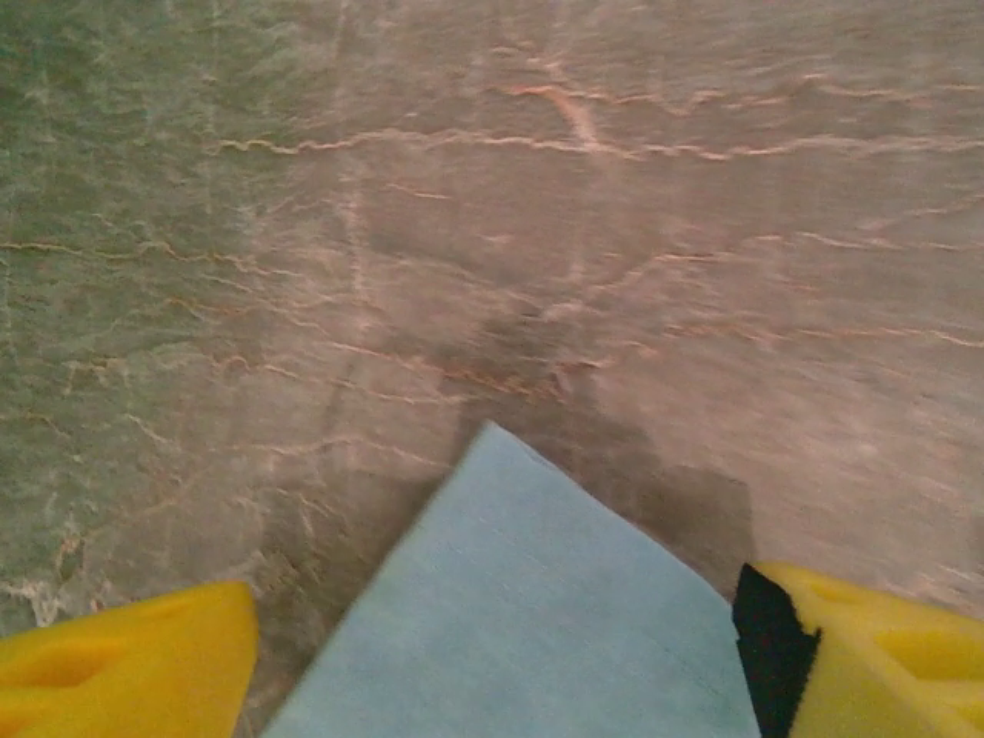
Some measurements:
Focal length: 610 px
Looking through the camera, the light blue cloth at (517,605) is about 11.1 cm away.
